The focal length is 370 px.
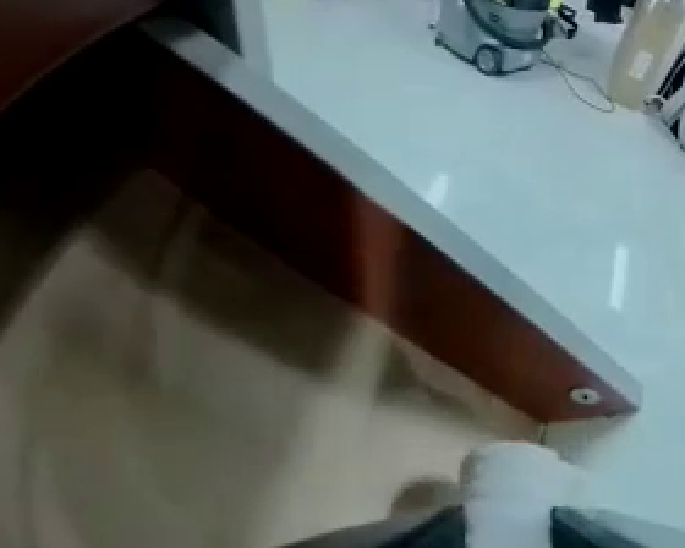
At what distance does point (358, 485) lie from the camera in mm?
125

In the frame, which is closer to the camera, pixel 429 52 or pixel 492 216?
pixel 492 216

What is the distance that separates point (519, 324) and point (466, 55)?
5.666 ft

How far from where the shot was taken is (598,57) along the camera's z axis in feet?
5.389

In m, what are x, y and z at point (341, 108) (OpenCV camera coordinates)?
(-0.029, -0.567, 1.306)

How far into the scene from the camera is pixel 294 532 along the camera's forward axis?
116 millimetres

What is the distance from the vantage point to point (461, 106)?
50.67 inches

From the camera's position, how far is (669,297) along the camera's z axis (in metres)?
0.741

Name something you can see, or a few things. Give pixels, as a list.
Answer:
- desk drawer (145,414)

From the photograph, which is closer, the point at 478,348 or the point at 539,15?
the point at 478,348

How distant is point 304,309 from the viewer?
14.5 cm

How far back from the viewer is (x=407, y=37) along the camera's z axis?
1679 mm

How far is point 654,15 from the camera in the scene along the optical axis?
0.998 metres

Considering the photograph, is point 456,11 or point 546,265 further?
point 456,11

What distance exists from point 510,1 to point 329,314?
1.602 metres

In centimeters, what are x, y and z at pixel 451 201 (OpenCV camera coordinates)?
(28.7, -20.6, 100.0)

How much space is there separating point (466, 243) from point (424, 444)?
0.265 feet

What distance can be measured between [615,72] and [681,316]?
1283 mm
